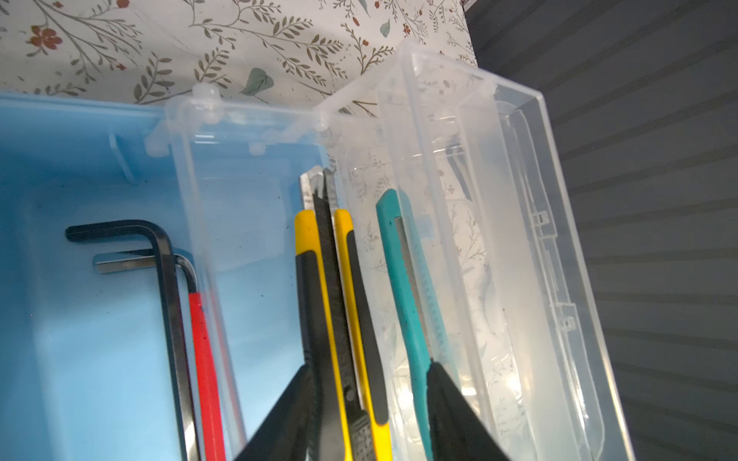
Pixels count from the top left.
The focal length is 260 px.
(1) Sliding a ruler held flat across the picture from its bottom edge upward, which of the teal knife near (403, 279) or the red sleeve near (204, 359) does the ruler reach first?
Solution: The red sleeve.
(2) If this photo were flipped left to right, would the teal knife near (403, 279) appear to the left or right of the red sleeve near (204, 359)?
Solution: Left.
(3) If the arm must stay on the far side of the red sleeve near (204, 359) from the yellow-black utility knife near (319, 279), which side of the red sleeve near (204, 359) should it be on, left or right?
Solution: Left.
